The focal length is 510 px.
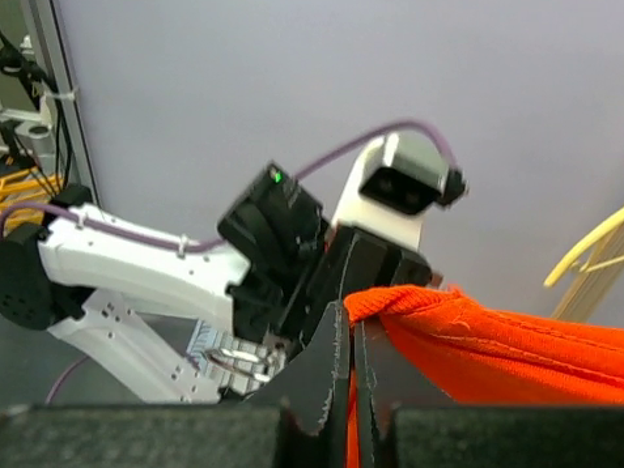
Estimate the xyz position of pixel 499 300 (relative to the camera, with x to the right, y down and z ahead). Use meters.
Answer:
(0.328, 0.116, 0.870)

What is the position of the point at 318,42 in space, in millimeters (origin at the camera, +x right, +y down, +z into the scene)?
(9, -235, 635)

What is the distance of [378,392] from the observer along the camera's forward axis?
0.08m

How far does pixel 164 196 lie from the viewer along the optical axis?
0.82 metres

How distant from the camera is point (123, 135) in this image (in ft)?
2.50

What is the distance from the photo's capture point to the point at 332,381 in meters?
0.09

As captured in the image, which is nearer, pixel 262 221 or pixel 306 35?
pixel 262 221

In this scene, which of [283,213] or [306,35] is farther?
[306,35]

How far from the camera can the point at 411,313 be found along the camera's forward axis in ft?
0.44

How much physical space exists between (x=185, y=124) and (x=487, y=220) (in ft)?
1.52

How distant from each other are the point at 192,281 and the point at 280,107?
0.34m

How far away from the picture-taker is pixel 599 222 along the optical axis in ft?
2.43

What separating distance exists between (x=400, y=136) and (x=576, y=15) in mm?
421

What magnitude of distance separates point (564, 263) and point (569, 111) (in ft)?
0.85

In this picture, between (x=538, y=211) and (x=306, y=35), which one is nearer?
(x=306, y=35)

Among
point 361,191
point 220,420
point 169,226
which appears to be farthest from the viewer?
point 169,226

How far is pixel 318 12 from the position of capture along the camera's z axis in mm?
613

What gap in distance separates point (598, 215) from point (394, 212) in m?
0.56

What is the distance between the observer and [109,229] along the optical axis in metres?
0.46

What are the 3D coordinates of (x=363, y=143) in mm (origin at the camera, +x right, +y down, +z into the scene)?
(71, -125, 705)

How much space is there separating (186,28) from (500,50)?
1.263ft

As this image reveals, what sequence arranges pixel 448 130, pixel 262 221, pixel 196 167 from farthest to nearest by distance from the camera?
pixel 196 167 > pixel 448 130 > pixel 262 221

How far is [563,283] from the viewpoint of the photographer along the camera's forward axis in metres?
0.83
